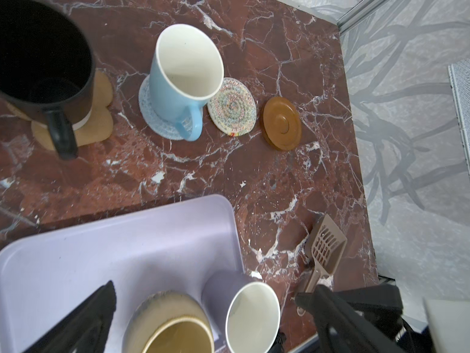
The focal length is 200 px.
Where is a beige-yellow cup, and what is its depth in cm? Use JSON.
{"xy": [182, 332], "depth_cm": 27.2}
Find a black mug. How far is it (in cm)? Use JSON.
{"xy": [25, 48], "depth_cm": 20.4}
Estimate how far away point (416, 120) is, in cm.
51.7
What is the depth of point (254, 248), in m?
0.380
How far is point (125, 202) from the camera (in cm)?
28.9
